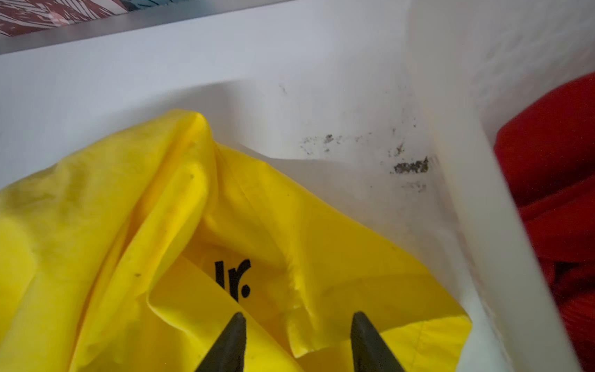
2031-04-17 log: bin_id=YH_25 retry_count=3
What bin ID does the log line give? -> YH_25
Distance, pixel (55, 19) to pixel (446, 353) (metres)? -> 0.464 metres
Taking depth into account, what's the distance between the black logo at (232, 279) and pixel (565, 124) (metres)? -> 0.201 metres
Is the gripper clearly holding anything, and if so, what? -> Nothing clearly held; its fingers are open
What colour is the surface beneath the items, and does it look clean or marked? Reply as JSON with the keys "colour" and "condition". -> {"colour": "white", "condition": "marked"}
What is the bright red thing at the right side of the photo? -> It looks like a piece of red fabric, only partly in view.
